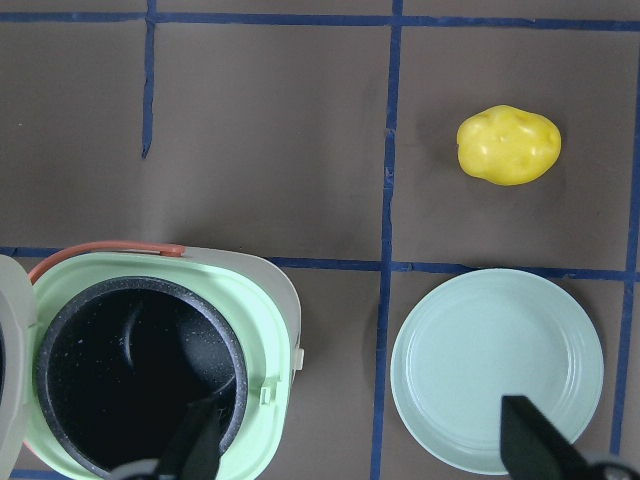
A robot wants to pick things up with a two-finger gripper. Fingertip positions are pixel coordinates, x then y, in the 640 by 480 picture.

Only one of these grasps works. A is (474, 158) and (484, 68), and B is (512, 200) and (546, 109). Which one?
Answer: B

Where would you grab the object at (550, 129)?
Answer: [[489, 195], [515, 101]]

